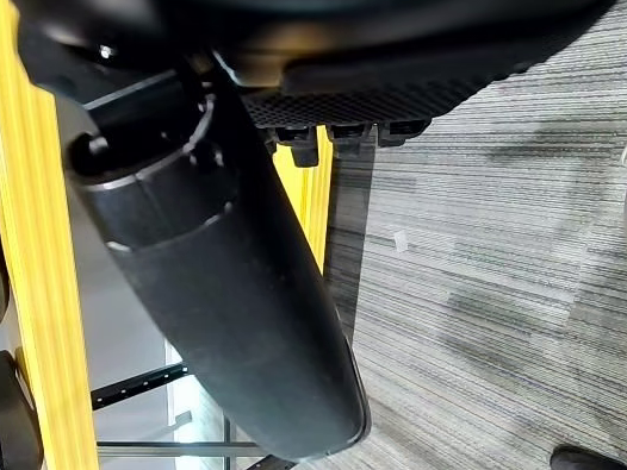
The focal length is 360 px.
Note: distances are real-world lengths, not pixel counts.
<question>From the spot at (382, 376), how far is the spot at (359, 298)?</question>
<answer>0.185 meters</answer>
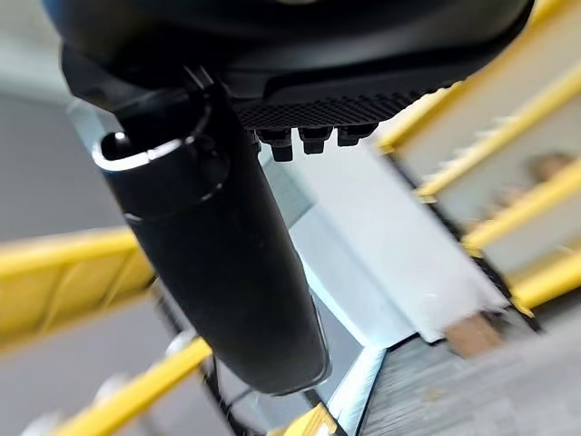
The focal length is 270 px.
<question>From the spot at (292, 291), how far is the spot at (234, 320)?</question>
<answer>0.015 meters</answer>
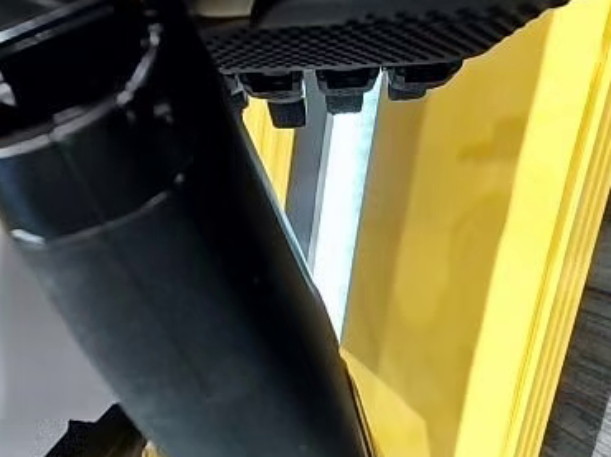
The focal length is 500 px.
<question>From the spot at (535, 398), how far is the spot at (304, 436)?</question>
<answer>0.516 meters</answer>
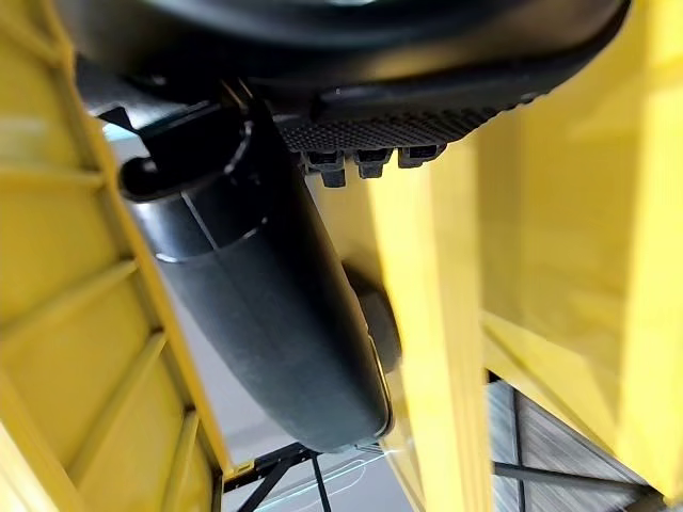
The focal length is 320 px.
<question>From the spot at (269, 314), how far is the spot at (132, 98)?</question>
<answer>0.042 meters</answer>
